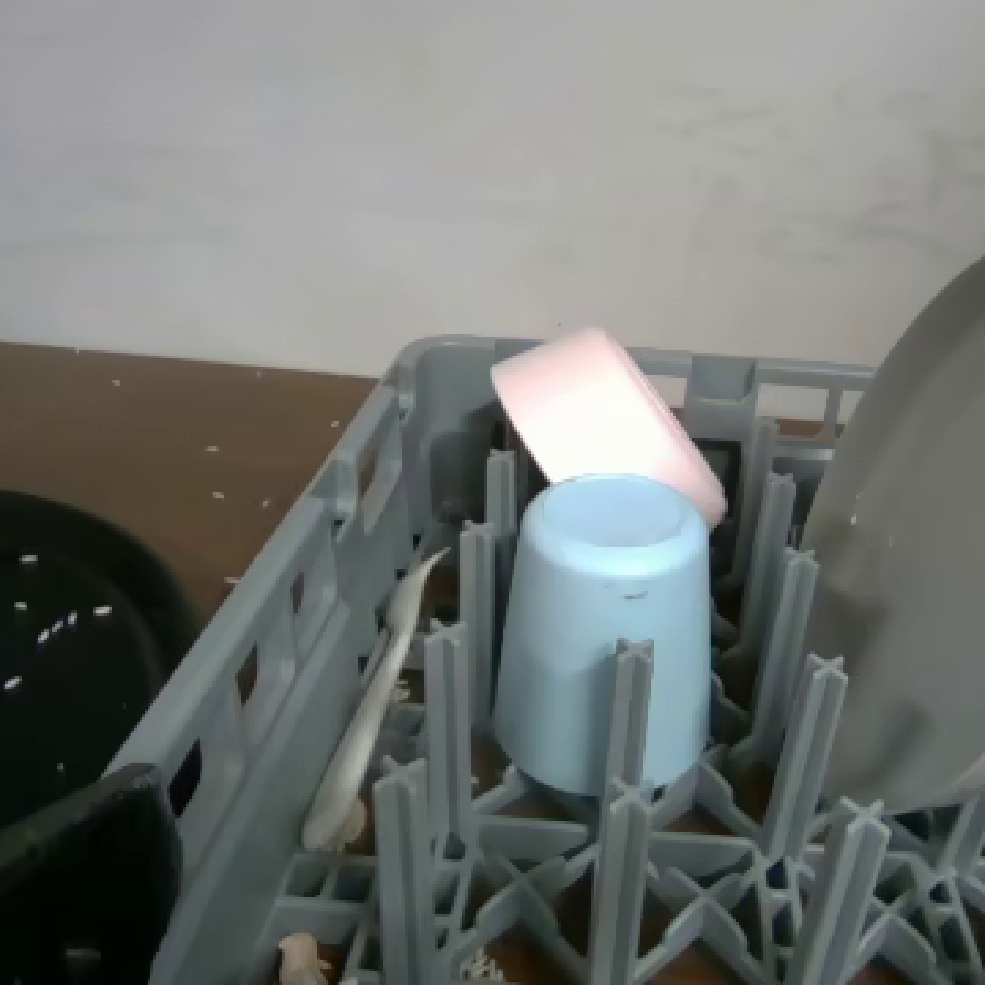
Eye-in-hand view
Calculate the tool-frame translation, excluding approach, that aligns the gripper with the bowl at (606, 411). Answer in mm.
To center the bowl at (606, 411) on the tool axis, the gripper moves 2 millimetres to the right and 41 millimetres down.
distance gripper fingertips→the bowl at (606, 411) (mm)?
roughly 248 millimetres
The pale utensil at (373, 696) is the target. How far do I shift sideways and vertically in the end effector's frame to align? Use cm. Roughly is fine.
You'd move 8 centimetres to the left and 13 centimetres down.
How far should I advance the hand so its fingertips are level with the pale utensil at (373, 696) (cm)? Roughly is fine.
Looks like 18 centimetres.
